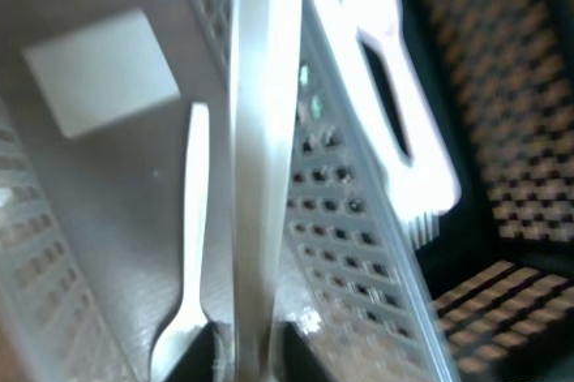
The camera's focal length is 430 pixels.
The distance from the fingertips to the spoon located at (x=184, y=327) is 0.123 metres.
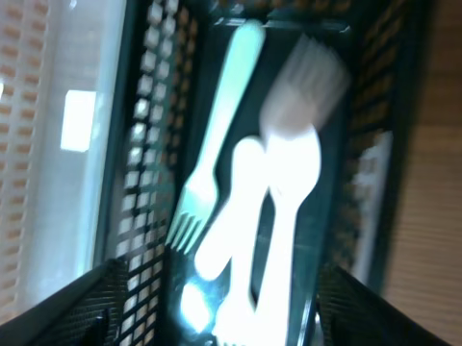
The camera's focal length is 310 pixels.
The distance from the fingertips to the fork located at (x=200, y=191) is 0.120 metres.
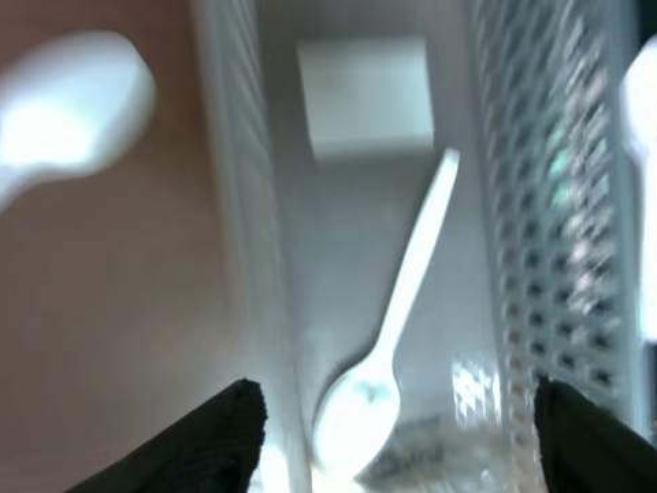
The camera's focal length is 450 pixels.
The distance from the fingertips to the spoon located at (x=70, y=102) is 0.182 metres.
